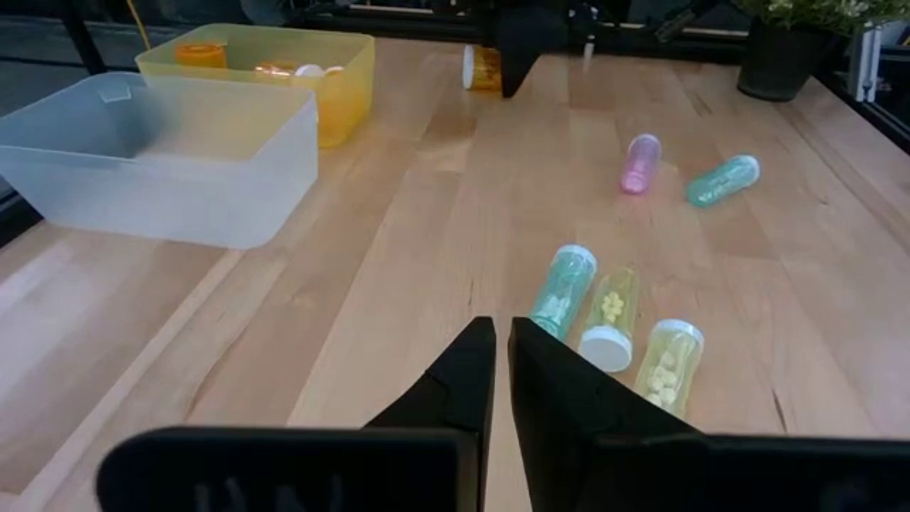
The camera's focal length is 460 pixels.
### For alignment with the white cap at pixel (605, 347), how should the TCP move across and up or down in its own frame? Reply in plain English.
Shift 6.6 cm right and 7.0 cm down.

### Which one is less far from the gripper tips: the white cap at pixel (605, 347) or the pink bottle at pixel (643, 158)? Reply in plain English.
Closest is the white cap.

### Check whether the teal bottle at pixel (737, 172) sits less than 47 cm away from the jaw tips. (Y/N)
Y

